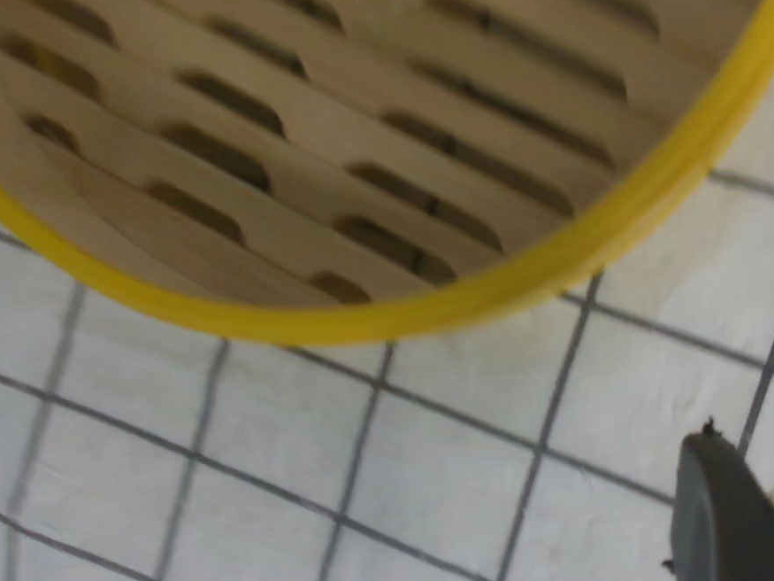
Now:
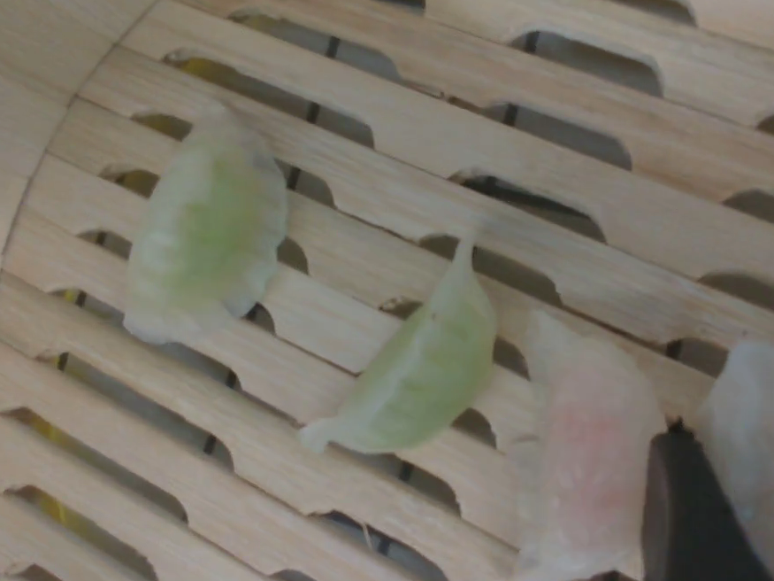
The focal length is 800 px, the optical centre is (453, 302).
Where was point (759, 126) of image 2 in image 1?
out of view
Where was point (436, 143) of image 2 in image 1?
out of view
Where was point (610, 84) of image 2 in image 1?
out of view
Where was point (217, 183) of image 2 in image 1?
out of view
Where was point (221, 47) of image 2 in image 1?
out of view
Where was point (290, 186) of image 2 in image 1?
out of view
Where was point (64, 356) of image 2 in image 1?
out of view
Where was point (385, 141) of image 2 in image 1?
out of view
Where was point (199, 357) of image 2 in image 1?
out of view
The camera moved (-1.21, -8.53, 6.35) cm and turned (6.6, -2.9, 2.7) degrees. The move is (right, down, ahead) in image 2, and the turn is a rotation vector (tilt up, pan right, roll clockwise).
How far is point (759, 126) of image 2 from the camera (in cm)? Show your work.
In image 1: out of view, so can't triangulate
Estimated depth ~ 14.4 cm
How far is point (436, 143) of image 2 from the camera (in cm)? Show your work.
In image 1: out of view, so can't triangulate
Estimated depth ~ 15.6 cm
